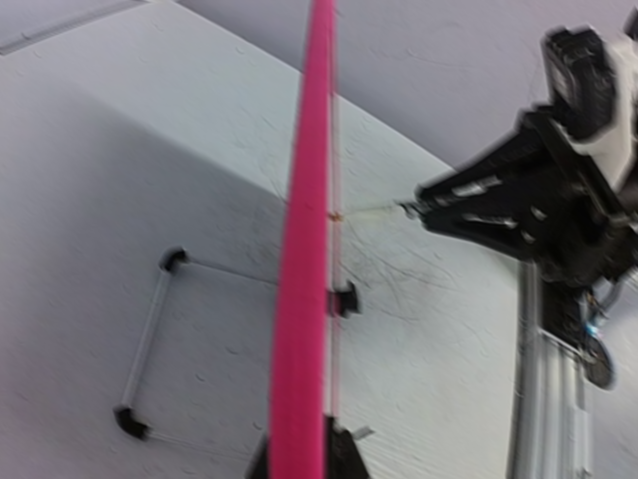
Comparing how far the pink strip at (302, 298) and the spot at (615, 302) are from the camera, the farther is the spot at (615, 302).
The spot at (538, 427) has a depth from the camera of 42 centimetres.
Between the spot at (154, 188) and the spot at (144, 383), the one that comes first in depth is the spot at (144, 383).
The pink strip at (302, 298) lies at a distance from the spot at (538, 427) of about 46 centimetres.
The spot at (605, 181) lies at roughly 22 centimetres from the camera.
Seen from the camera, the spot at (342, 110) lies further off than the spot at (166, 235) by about 29 centimetres.
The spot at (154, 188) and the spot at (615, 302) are 72 centimetres apart.
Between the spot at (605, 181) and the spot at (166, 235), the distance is 34 centimetres.
